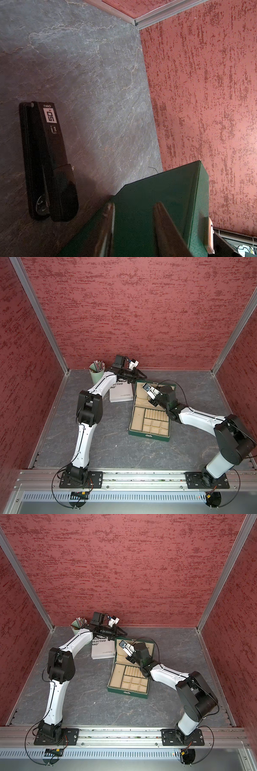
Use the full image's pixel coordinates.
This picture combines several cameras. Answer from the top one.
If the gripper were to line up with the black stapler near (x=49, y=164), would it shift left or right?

My answer: left.

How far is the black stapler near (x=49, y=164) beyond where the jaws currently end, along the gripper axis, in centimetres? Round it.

8 centimetres in the pointing direction.

